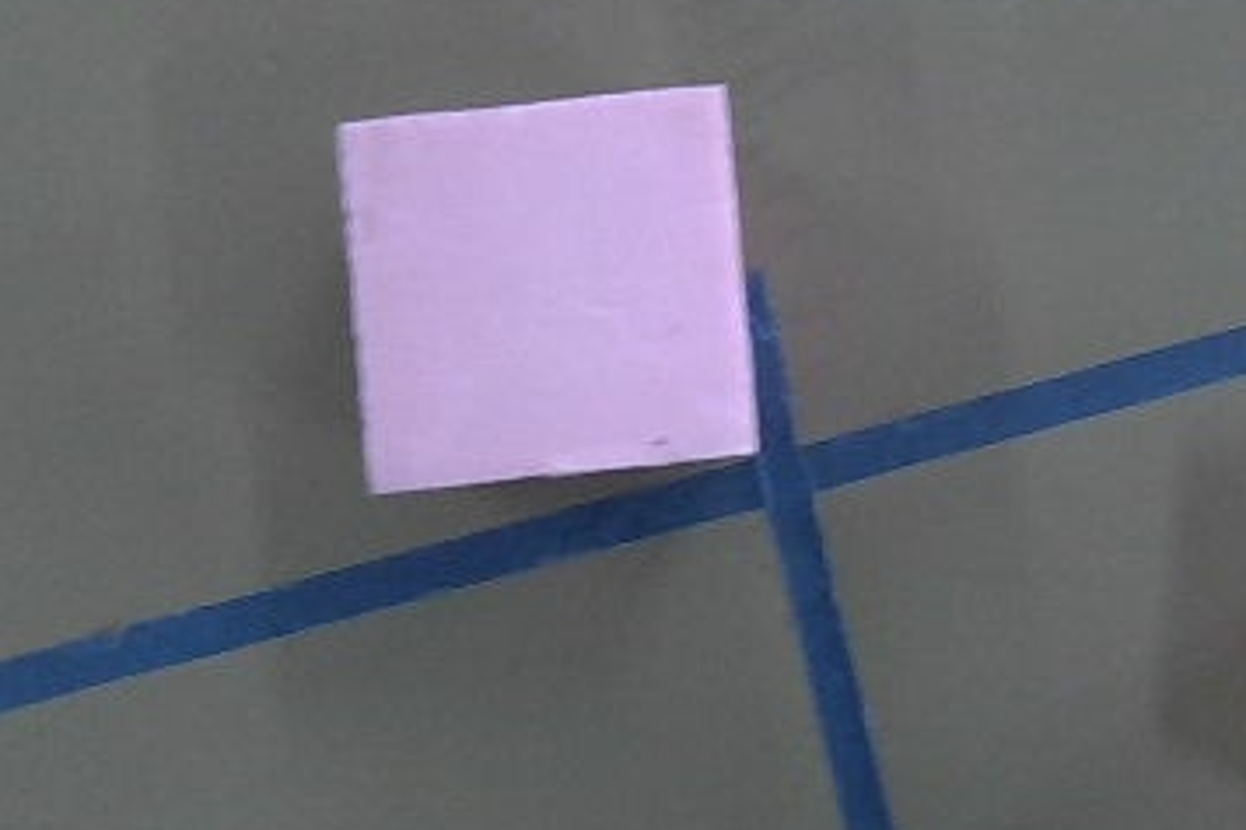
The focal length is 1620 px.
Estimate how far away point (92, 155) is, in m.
0.312
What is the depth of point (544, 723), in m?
0.319
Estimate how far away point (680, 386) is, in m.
0.263
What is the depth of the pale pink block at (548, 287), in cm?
25.8
